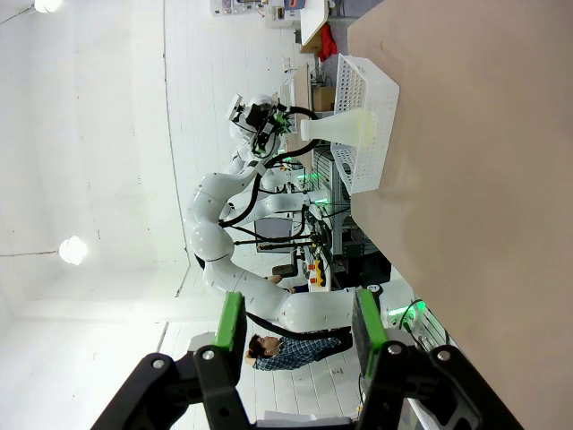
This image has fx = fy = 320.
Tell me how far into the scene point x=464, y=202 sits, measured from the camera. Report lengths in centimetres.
about 42.9 centimetres
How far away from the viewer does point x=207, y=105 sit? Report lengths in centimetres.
about 402.1 centimetres
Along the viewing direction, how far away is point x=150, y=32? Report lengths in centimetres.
about 351.9 centimetres
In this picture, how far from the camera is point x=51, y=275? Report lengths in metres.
about 4.159 metres
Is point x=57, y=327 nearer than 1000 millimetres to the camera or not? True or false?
false
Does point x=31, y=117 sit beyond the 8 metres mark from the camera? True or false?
false
